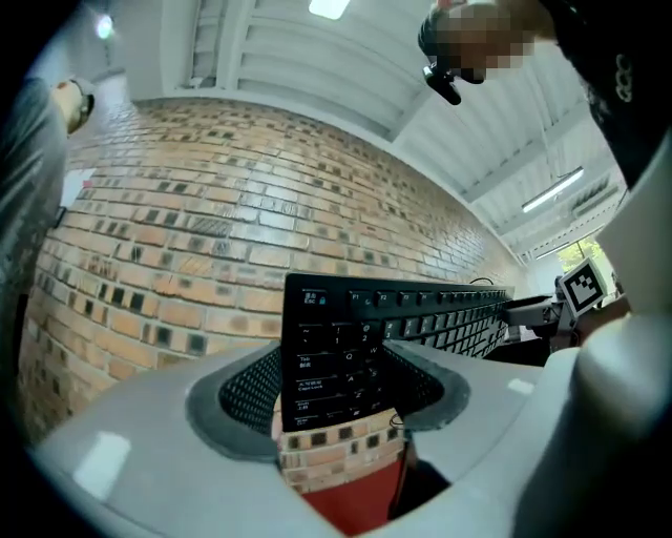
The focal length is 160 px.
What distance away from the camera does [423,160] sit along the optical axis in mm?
1495

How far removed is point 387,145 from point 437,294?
152.4cm

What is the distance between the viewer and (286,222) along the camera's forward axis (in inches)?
18.72

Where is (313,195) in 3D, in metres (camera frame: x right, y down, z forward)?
(-0.082, -0.262, 0.564)

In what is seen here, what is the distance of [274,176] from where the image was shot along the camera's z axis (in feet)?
1.72

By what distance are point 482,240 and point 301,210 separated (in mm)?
2015

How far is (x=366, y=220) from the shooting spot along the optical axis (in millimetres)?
634

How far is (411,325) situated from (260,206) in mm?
514

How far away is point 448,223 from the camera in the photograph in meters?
1.05

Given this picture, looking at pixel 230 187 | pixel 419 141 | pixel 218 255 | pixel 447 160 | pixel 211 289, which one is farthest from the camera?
pixel 447 160

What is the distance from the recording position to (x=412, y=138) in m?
1.28

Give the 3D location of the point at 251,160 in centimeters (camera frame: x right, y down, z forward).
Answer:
(-32.5, -40.9, 50.7)

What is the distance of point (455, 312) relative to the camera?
4.35 inches

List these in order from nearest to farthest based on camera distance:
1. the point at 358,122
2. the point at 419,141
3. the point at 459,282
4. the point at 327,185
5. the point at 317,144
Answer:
1. the point at 327,185
2. the point at 317,144
3. the point at 459,282
4. the point at 358,122
5. the point at 419,141

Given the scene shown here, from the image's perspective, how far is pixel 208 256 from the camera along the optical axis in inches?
13.58

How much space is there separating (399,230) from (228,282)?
699 mm

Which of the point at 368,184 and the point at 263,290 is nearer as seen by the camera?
the point at 263,290

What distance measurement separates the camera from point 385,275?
0.56m

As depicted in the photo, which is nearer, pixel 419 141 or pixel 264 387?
pixel 264 387

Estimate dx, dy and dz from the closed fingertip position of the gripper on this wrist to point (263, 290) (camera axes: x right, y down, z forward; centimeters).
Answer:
(-19.0, 0.9, 26.8)

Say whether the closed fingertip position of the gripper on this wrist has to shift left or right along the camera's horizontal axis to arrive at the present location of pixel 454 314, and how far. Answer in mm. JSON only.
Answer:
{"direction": "right", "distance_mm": 90}

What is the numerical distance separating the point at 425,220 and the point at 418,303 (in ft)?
3.17

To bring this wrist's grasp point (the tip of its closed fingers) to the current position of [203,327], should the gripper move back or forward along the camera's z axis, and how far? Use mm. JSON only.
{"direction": "forward", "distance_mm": 178}

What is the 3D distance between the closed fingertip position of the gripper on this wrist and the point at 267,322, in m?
0.31

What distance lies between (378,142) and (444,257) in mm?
1032

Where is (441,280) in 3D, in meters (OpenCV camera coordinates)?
(0.542, 0.073, 0.722)

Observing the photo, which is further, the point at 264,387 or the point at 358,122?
the point at 358,122
